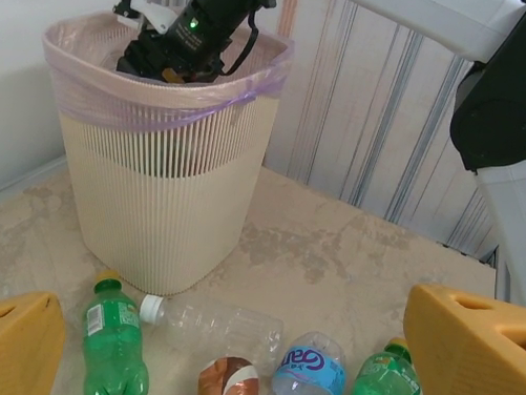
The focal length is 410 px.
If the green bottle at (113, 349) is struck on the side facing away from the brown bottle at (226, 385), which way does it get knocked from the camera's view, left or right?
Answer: right
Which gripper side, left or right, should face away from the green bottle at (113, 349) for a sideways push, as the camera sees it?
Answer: right
